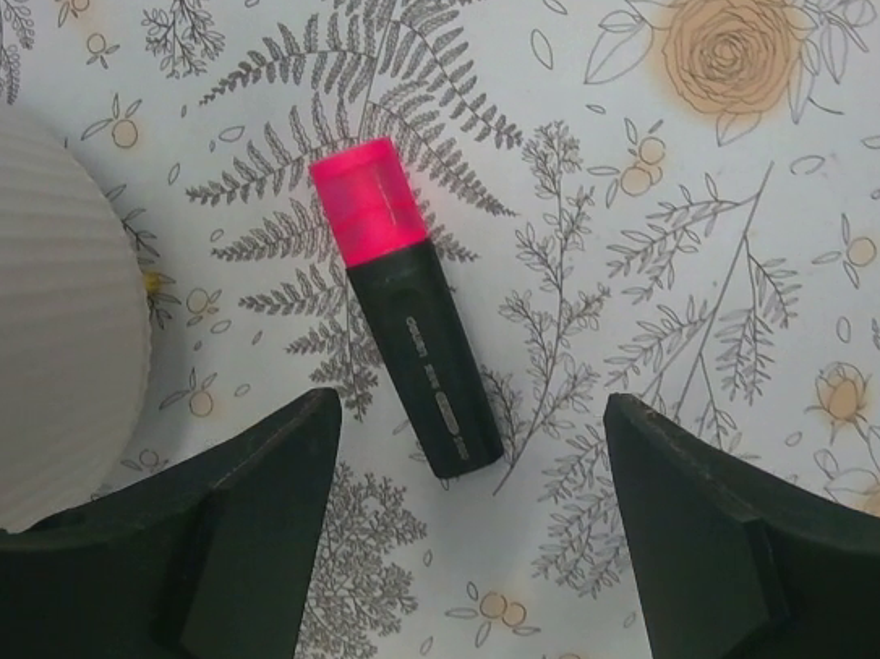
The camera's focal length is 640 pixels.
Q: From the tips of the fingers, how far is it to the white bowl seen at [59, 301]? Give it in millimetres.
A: 96
